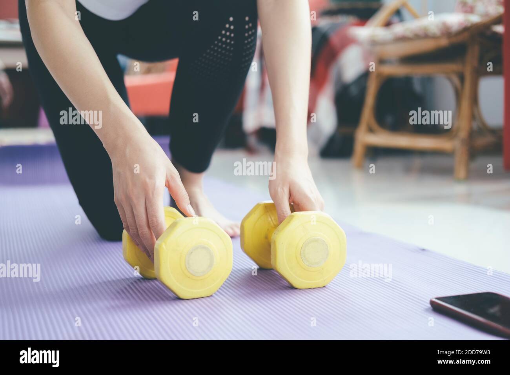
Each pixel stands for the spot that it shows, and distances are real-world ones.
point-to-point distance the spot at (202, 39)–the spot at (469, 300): 2.1 ft
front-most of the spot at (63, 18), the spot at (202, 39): the spot at (63, 18)
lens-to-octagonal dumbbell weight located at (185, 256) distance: 3.8 ft
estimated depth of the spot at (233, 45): 4.8 ft
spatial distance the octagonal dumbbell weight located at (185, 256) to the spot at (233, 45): 1.5 ft
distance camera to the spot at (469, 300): 3.7 ft
